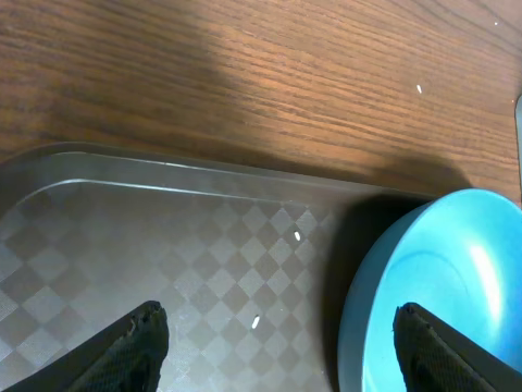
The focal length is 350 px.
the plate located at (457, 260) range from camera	279 millimeters
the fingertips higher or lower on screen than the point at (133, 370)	higher
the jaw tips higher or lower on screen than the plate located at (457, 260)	lower
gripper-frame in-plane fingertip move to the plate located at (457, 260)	right: 141 millimeters; down: 96 millimeters
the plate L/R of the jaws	right
